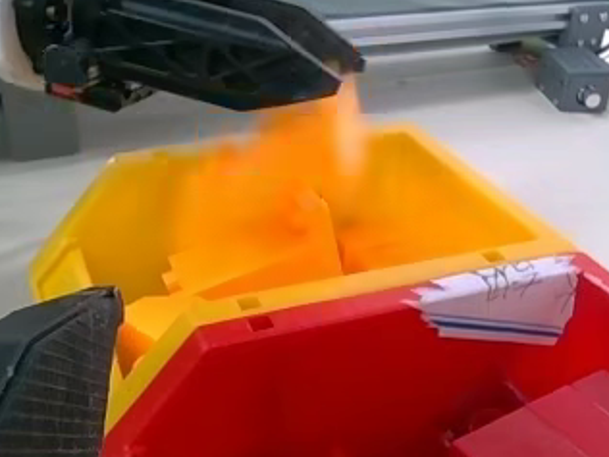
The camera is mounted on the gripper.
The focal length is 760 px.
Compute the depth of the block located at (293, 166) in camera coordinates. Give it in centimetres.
32.1 cm
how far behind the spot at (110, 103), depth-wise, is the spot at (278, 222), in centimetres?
4.7 cm
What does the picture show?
A black gripper is over a yellow bin with orange pieces in it, next to a red bin with red pieces and a torn paper label on its rim.
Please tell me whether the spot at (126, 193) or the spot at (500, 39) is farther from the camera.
the spot at (500, 39)
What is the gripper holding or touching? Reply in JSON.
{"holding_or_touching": "a blurry orange object"}
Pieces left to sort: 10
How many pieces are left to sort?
There are 10 pieces left to sort.
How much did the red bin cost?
The photo can't tell me what the red bin cost.
